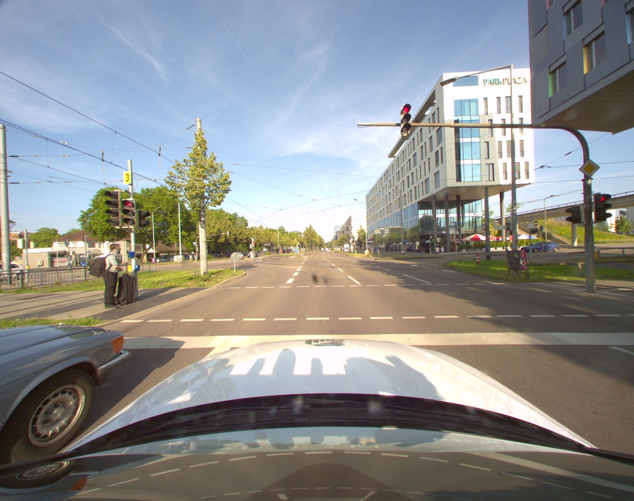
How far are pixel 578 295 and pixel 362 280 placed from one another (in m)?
6.83

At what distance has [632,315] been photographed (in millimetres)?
5123

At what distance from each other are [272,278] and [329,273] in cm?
350

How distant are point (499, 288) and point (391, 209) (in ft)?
215

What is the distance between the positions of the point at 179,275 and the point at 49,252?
212 feet

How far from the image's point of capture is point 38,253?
5337 cm

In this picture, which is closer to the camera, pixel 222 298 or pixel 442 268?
pixel 222 298

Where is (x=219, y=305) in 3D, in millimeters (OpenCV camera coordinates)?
(-2805, 1547, 6538)

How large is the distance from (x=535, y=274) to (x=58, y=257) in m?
83.7

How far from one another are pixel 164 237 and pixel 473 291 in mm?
57537

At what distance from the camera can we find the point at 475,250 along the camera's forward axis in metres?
41.8

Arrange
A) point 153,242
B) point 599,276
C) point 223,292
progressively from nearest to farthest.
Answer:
point 223,292
point 599,276
point 153,242

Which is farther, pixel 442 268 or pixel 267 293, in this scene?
pixel 442 268

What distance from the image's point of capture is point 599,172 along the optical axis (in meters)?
7.28

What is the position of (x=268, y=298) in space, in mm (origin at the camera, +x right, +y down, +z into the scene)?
(-1658, 1512, 7401)

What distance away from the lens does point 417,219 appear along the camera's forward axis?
166 feet

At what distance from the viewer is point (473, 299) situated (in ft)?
22.5

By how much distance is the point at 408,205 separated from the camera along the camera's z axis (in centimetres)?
5577

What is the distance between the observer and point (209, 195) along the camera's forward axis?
11164mm

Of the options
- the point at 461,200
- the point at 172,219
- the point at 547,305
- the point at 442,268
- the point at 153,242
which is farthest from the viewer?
the point at 153,242

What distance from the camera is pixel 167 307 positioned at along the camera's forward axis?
653cm

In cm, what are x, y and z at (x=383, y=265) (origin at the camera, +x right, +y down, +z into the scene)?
(492, 130, 1869)

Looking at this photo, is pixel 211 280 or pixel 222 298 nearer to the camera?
pixel 222 298
